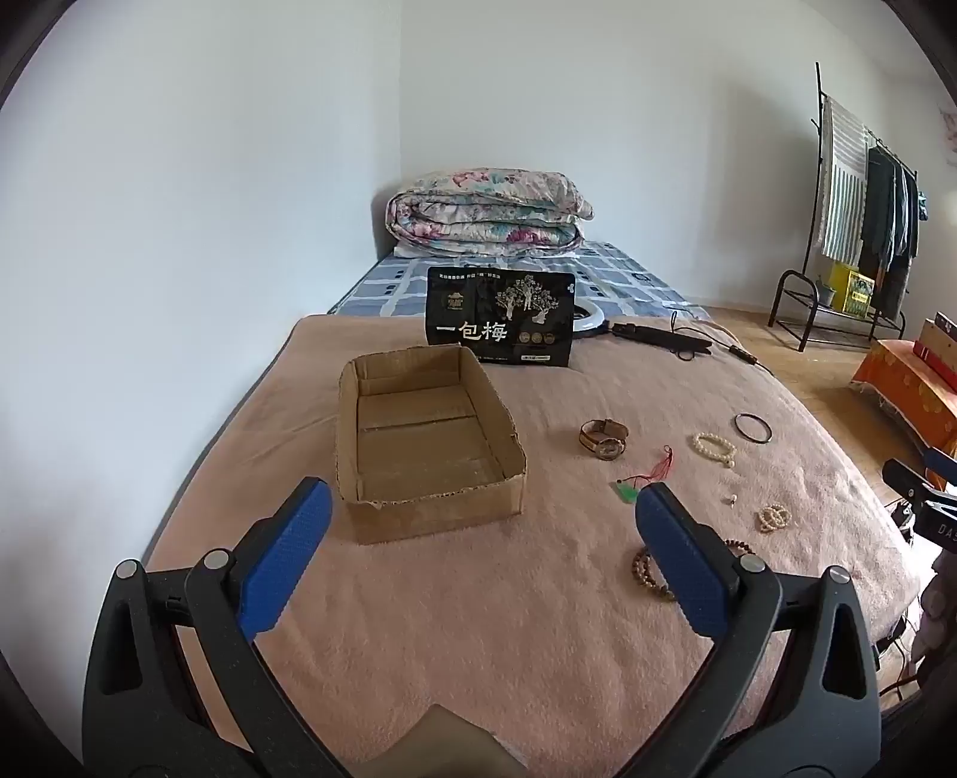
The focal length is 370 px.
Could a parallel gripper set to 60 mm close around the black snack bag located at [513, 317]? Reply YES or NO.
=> NO
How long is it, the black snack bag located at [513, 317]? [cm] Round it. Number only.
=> 23
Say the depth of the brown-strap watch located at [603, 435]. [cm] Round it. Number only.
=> 44
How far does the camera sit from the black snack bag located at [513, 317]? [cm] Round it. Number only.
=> 58
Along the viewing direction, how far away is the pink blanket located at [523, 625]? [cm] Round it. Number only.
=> 25
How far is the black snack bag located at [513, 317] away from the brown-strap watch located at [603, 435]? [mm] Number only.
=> 237
